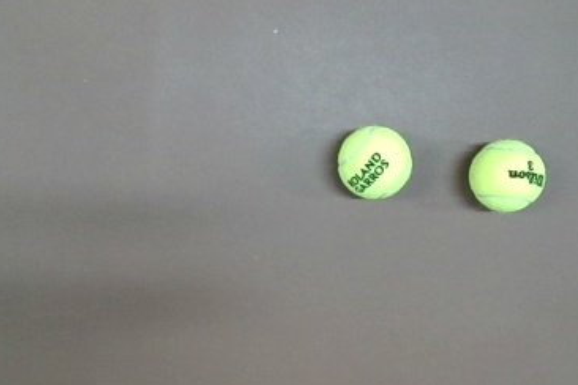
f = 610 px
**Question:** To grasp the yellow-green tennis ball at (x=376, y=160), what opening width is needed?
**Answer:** roughly 2.6 inches

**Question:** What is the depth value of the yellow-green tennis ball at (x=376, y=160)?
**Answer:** roughly 21.4 inches

